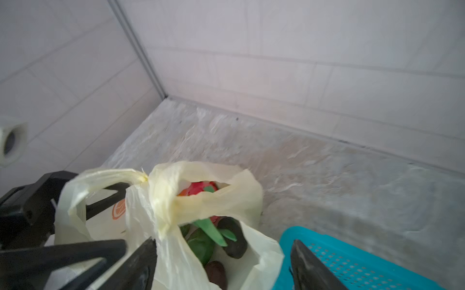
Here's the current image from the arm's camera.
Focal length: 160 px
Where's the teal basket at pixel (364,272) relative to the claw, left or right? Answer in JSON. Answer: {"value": "right"}
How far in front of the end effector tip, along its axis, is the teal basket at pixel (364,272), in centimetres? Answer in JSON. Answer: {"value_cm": 8.9}
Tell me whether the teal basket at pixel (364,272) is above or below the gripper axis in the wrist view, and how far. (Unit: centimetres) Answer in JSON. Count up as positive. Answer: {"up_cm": -19.0}
